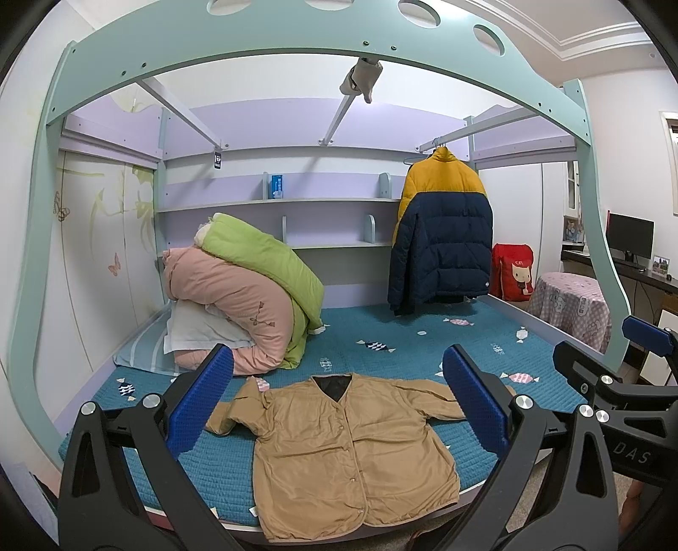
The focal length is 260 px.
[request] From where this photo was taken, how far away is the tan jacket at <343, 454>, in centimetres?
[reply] 52.4
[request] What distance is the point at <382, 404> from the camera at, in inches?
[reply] 27.7
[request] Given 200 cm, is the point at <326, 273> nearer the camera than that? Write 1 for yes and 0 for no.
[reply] 1
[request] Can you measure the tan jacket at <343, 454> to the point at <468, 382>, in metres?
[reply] 0.588
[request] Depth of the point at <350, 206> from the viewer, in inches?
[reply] 54.5
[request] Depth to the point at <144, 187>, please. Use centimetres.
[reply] 102.2
